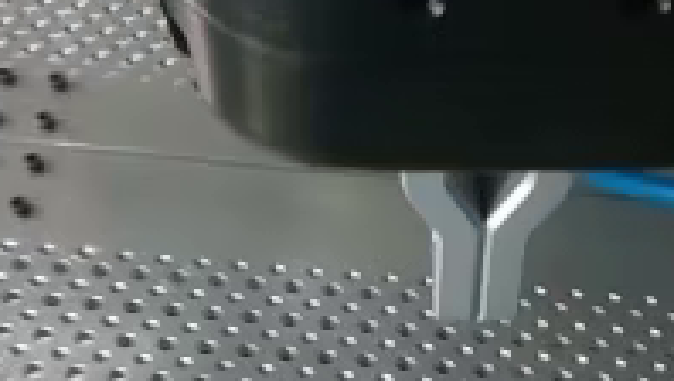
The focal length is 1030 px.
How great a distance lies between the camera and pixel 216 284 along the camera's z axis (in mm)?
543

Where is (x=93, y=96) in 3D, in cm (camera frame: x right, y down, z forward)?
(-14.1, -5.4, 61.5)

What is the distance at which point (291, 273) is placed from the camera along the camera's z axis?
0.546m

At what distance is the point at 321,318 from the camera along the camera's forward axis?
0.530 m

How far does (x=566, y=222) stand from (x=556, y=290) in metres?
0.046

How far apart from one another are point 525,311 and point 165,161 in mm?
217

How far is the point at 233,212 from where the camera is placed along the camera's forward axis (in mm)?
569

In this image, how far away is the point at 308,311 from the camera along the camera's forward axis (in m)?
0.533

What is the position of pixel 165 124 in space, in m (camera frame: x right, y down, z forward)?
(-0.098, -0.038, 0.605)

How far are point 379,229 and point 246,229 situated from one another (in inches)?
2.84

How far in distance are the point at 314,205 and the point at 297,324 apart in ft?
0.249

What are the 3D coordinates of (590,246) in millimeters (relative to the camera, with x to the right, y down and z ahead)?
(140, 31, 564)

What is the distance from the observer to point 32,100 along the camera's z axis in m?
0.611

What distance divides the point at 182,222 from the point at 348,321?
0.108 metres

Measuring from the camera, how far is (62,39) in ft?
2.104

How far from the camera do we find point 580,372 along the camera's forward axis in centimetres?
51.6

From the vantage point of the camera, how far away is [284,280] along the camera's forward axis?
543 millimetres
